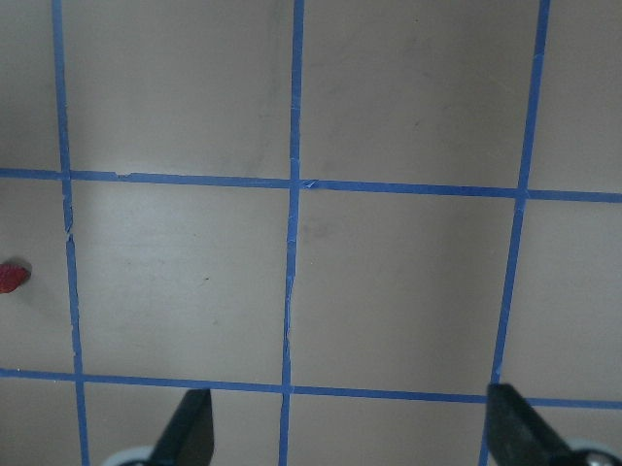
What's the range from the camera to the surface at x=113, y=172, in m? 0.479 meters
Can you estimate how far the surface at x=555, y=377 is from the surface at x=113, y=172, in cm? 54.0 centimeters
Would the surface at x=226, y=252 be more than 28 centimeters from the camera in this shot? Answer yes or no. yes
